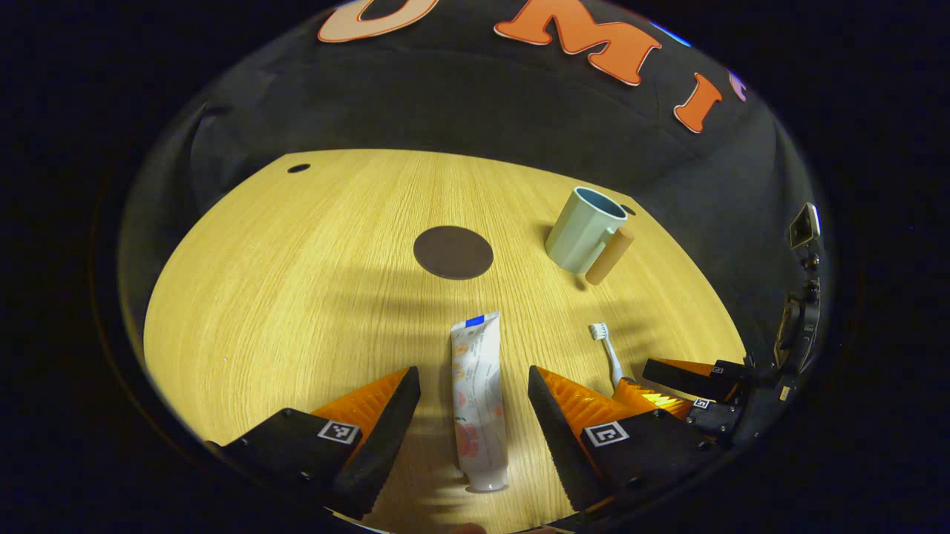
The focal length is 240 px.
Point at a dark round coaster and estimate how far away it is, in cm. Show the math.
Position in the image: (452, 252)
Opposite edges: (413, 252), (493, 252)
Apparent span = 493 − 413 = 80 px
Actual span ≈ 9.5 cm
Distance = focal length × actual span ÷ apparent span = 240 × 9.5 ÷ 80 = 28.5 cm
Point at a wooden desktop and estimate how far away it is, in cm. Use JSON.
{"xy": [297, 282], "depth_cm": 19.8}
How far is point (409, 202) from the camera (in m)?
0.333
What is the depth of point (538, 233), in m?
0.345
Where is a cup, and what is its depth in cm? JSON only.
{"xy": [585, 229], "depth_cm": 24.8}
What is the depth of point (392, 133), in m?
0.452
